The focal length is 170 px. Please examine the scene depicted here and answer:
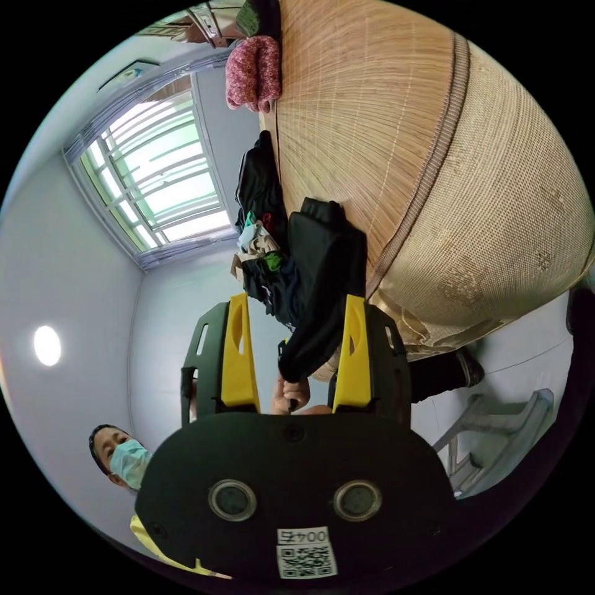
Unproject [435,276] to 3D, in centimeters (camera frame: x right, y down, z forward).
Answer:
(9.4, -1.8, 9.7)

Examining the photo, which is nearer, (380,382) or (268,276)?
(380,382)

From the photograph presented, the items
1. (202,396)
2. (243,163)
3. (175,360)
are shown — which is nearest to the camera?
(202,396)

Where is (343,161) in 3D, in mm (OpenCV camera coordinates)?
(50, -160, 155)

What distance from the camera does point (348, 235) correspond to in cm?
17.8

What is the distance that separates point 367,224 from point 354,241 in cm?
2.6

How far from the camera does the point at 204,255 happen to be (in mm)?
2424

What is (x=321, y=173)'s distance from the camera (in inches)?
8.86

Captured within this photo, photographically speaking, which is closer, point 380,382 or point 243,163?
point 380,382

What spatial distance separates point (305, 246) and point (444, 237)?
9.16 inches

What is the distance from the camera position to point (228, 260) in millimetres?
2377

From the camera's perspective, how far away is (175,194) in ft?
5.666

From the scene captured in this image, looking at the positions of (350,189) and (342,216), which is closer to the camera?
(350,189)

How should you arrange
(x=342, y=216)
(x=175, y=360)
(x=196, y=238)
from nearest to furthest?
(x=342, y=216), (x=175, y=360), (x=196, y=238)

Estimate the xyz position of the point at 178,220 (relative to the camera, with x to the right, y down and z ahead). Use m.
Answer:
(-1.759, -1.205, 2.013)

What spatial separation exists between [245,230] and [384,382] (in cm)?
85.3

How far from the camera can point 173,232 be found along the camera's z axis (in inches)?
85.58

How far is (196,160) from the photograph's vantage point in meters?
1.380

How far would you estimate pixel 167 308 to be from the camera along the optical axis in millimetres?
1990

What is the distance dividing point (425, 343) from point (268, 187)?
81.4 cm

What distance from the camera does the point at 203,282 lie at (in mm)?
2204

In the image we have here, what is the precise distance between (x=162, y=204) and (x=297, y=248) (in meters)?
2.733

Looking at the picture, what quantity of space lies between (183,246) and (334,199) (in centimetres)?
284.8
